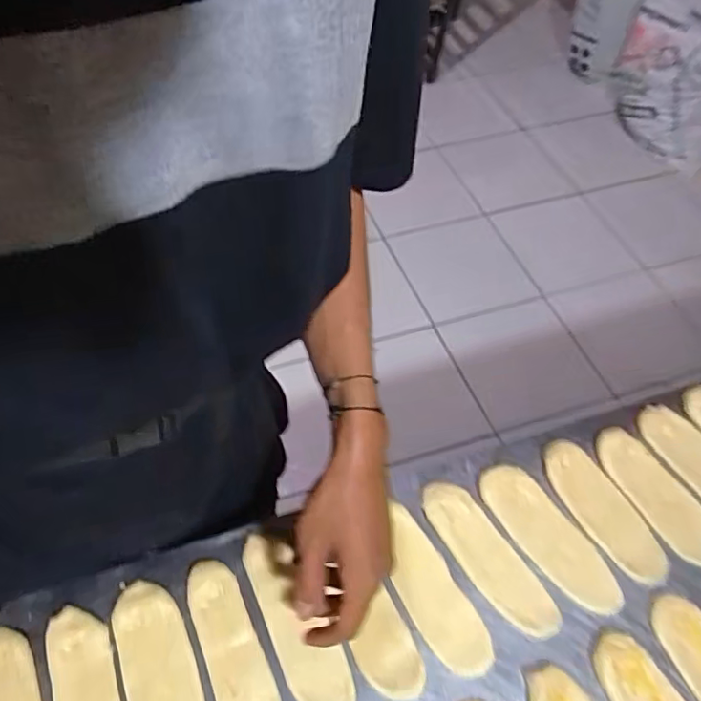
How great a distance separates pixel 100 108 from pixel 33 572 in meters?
0.404

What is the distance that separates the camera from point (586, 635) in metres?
0.532

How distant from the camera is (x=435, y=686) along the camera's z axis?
1.569ft

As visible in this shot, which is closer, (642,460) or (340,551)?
(340,551)

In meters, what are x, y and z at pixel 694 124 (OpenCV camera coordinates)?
(1.255, -0.815, 2.358)

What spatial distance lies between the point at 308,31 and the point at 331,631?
373mm

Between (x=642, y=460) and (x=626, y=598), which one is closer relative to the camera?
(x=626, y=598)

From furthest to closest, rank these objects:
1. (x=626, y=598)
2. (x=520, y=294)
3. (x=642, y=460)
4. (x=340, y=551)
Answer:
(x=520, y=294) → (x=642, y=460) → (x=626, y=598) → (x=340, y=551)

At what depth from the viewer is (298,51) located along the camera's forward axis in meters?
0.250

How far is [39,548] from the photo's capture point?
405 mm

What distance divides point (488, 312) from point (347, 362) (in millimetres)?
1911

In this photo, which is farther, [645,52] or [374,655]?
[645,52]

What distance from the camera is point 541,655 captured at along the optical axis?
508 millimetres

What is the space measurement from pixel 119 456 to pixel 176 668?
0.746 ft

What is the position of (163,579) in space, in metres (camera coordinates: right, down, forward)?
(-0.185, 0.227, 0.499)

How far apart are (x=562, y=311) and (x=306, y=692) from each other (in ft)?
5.881

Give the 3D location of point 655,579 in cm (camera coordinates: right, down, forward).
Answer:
(30.2, 23.5, 57.5)

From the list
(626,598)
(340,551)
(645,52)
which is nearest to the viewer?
(340,551)

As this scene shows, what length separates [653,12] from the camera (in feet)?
7.600

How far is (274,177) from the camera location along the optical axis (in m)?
0.288

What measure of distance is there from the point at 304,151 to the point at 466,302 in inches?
82.54

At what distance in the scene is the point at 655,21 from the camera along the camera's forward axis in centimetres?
231.1

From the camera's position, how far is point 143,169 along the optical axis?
23.5cm
